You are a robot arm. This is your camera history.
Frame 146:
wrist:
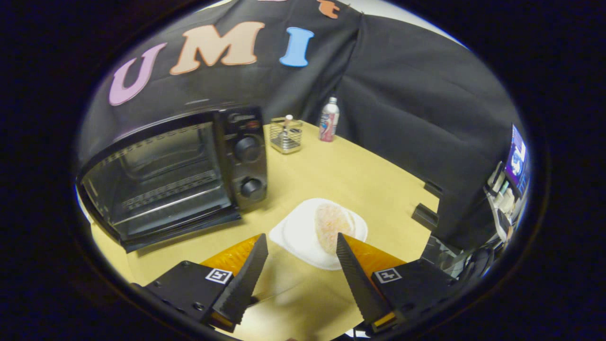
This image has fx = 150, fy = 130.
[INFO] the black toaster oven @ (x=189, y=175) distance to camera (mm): 246
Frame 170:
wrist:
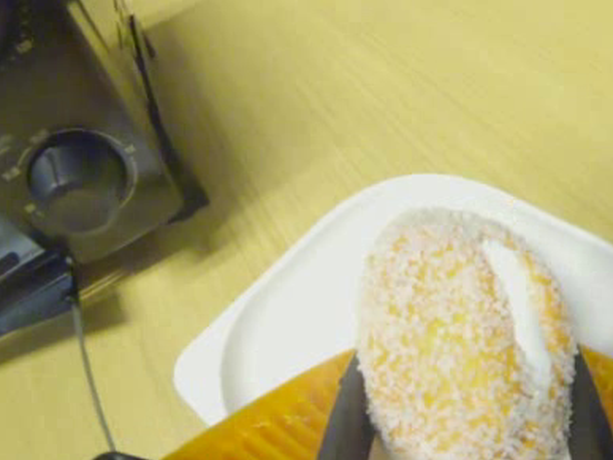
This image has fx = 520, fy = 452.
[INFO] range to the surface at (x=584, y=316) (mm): 143
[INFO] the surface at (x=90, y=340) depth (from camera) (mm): 218
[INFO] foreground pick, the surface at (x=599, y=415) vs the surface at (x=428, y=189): surface at (x=599, y=415)
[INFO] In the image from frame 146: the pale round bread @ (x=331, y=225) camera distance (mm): 238
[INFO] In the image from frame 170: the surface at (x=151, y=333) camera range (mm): 210
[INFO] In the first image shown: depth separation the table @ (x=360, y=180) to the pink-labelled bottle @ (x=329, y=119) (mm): 124
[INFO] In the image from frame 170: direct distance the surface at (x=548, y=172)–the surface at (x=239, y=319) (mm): 136
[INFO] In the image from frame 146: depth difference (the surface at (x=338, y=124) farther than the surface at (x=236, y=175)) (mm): 774
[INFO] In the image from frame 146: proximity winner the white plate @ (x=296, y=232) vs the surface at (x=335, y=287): surface at (x=335, y=287)
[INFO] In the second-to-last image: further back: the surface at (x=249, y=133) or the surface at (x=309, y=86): surface at (x=309, y=86)
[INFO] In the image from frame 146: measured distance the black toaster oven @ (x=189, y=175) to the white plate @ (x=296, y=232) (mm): 242
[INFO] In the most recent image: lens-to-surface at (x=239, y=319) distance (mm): 191
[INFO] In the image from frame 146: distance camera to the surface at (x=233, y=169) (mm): 186
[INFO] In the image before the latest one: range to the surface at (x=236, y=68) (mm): 411
